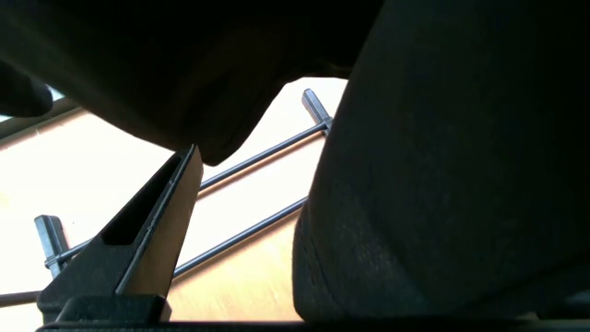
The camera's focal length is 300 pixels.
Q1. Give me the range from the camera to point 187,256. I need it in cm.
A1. 79.4 centimetres

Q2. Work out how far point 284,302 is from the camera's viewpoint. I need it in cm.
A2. 73.5 centimetres

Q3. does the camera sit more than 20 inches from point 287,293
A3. yes

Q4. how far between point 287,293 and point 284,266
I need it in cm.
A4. 6.4 centimetres

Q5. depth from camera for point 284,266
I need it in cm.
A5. 76.3 centimetres

